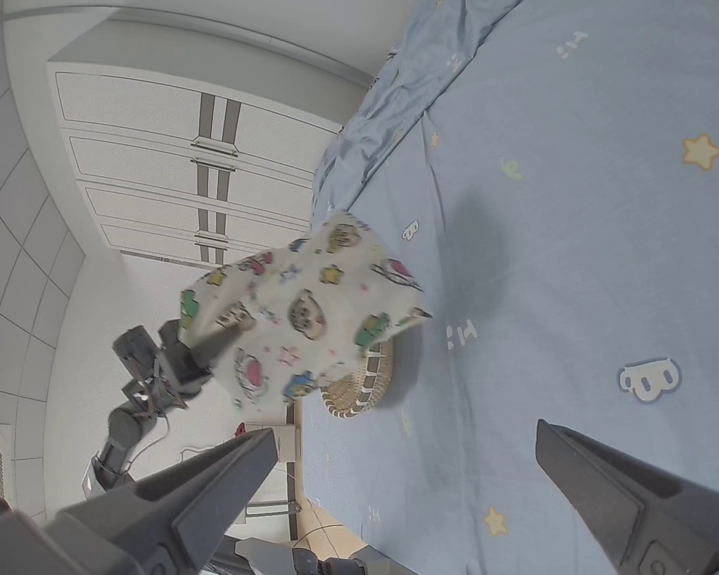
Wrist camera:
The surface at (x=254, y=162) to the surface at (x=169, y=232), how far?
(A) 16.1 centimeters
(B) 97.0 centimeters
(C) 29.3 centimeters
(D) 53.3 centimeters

B

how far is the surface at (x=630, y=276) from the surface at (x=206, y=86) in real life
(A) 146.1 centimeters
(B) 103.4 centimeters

A

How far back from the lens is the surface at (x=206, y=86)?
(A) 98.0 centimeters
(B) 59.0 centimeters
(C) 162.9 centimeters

A

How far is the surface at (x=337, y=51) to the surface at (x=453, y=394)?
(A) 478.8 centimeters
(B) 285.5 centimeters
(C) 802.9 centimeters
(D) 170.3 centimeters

D

